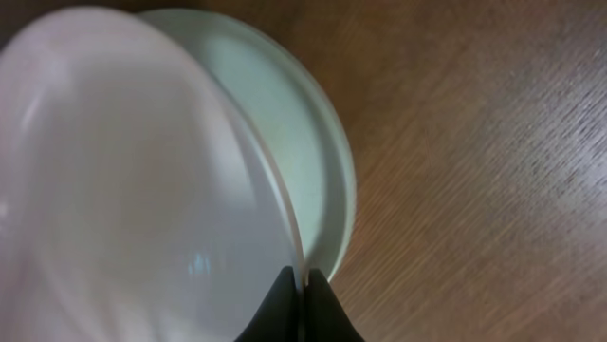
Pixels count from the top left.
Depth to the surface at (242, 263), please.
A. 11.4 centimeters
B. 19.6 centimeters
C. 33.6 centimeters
A. 11.4 centimeters
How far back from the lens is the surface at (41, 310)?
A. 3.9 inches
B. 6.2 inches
B. 6.2 inches
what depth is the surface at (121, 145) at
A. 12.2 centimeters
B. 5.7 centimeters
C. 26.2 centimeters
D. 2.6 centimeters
A. 12.2 centimeters
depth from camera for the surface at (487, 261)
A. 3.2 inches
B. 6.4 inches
B. 6.4 inches
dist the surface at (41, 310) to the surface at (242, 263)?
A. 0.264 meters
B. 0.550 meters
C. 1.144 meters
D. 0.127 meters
D. 0.127 meters
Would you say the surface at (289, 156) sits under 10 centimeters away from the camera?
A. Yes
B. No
B. No
